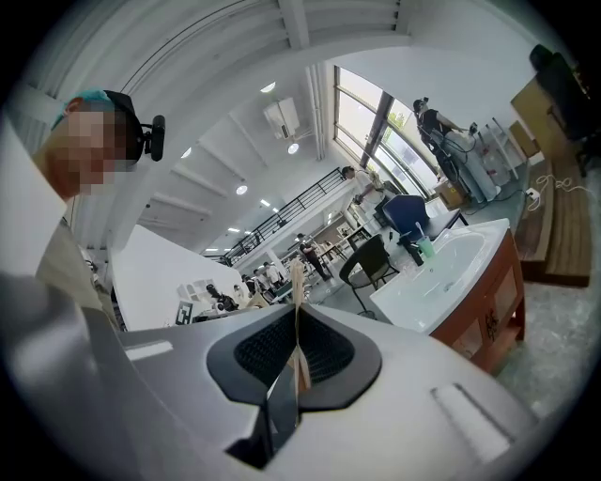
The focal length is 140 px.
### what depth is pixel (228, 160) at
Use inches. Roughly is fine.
198 inches or so.

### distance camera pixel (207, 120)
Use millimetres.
It's roughly 2357 millimetres from the lens.

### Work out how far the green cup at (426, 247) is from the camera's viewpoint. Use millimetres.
It's 560 millimetres away.

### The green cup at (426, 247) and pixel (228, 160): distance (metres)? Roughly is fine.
Around 6.51 metres.

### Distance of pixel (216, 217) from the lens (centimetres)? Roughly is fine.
About 683 centimetres from the camera.

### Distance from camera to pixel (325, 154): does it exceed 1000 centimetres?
no

